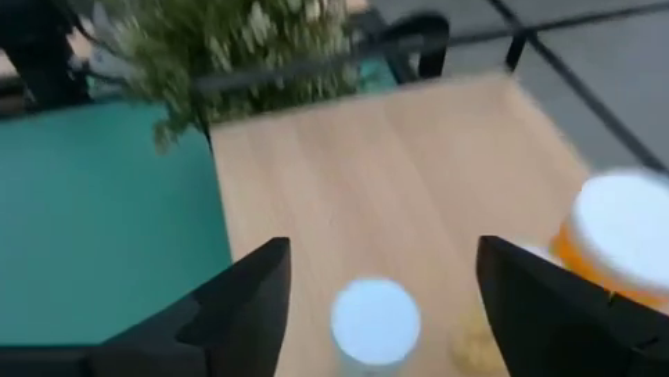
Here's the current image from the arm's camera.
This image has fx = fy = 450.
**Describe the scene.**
A blurry view from above shows a light wooden surface beside a green area, with a few containers near the bottom and right. A leafy plant with pale flowers or leaf tips stands at the top, near some dark bars. Two black gripper fingers reach in from the bottom of the view.

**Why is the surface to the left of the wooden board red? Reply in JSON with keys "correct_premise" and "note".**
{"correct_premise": false, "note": "The surface to the left of the wooden board is green, not red."}

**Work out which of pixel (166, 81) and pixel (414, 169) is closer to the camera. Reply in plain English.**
Of pixel (166, 81) and pixel (414, 169), the lower depth value goes to pixel (414, 169).

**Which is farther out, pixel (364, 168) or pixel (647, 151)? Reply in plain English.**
In terms of distance to the camera, between pixel (364, 168) and pixel (647, 151) the larger belongs to pixel (647, 151).

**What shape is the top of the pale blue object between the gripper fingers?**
It looks round.

